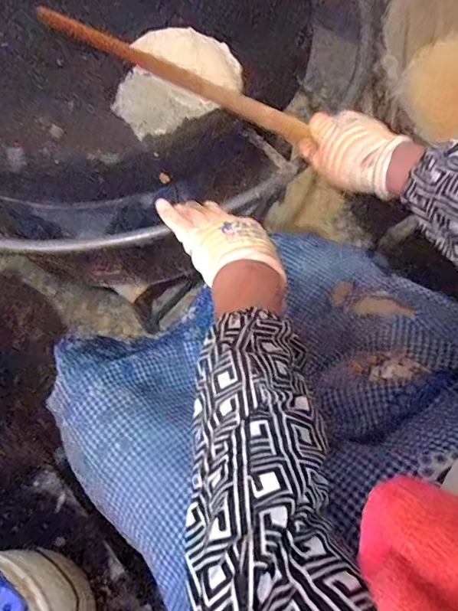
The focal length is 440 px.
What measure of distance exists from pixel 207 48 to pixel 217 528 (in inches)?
20.77

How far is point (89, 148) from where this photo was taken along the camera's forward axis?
52.1 cm

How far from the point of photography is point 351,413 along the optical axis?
1.345ft

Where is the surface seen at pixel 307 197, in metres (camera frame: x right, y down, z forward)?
(0.187, -0.257, 1.049)

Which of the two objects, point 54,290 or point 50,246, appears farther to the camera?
point 54,290

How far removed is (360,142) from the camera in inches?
17.83

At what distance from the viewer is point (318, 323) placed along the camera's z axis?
0.50m

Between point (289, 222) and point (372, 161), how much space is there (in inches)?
26.88

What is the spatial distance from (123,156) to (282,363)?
340 mm

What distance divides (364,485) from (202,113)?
18.03 inches

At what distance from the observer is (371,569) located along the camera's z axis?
0.602 feet

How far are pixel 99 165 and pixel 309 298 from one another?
29.6cm

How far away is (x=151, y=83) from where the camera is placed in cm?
56.5

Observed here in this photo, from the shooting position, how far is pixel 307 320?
504 mm

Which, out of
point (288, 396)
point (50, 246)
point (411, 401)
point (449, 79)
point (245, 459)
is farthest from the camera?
point (449, 79)

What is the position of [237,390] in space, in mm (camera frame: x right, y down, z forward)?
(5, 55, 286)

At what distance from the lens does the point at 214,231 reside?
1.449 ft

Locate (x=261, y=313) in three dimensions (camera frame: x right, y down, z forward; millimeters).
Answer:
(26, 6, 347)

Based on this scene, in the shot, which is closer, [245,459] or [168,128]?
[245,459]

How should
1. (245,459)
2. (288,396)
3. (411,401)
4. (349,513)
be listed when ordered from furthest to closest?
1. (411,401)
2. (349,513)
3. (288,396)
4. (245,459)

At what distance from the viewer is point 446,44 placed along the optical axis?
88.0 centimetres

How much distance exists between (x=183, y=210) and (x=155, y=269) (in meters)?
0.36

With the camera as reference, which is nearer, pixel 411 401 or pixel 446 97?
pixel 411 401
